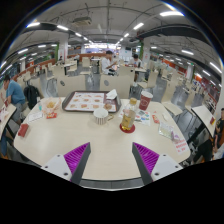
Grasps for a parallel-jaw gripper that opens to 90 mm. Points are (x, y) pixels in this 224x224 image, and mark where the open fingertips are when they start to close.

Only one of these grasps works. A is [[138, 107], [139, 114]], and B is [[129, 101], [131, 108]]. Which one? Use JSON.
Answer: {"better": "B", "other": "misses"}

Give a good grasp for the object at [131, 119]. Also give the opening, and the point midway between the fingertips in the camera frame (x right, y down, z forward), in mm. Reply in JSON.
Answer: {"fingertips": [[125, 103], [138, 106]], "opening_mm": 62, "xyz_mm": [90, -28, 394]}

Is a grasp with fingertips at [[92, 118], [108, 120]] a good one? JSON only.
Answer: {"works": true}

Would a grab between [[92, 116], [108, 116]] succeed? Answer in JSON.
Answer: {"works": true}

